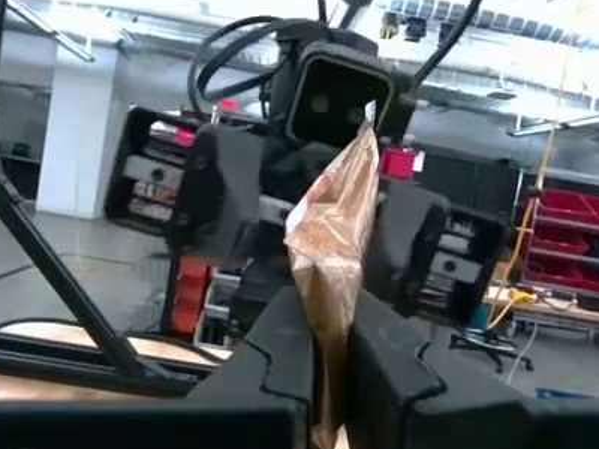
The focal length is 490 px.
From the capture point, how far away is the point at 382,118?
244mm

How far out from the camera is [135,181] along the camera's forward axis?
0.728 ft

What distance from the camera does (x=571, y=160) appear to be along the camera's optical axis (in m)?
4.697

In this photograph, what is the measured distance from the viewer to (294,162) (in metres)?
0.233

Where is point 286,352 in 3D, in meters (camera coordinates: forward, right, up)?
(0.070, -0.002, -0.018)

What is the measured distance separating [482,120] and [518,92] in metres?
0.489

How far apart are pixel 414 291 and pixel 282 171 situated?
0.272ft

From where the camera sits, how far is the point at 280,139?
0.775 ft

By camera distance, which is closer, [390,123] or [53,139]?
[390,123]

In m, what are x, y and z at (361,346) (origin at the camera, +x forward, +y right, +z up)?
(0.077, 0.010, -0.019)

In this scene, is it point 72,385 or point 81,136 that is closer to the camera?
point 72,385

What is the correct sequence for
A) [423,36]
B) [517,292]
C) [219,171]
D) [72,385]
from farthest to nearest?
1. [423,36]
2. [517,292]
3. [72,385]
4. [219,171]

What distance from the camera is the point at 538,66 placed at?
3.813m

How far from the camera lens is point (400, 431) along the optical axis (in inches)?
2.44

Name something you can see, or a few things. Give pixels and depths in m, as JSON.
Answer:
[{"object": "sachet", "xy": [319, 297], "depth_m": 0.086}]

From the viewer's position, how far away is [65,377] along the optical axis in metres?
0.532

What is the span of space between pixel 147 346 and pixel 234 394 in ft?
2.147
